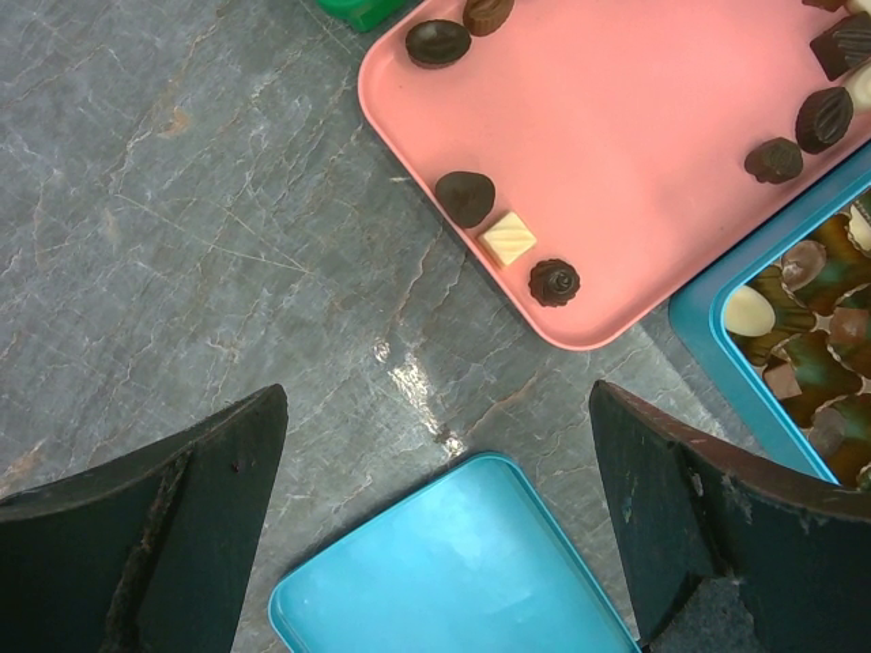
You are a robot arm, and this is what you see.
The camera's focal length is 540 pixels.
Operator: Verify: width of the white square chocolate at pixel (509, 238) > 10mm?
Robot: yes
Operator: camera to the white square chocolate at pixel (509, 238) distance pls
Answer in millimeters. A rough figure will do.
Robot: about 305mm
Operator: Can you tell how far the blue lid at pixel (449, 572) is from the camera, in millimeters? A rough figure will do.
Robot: about 338mm
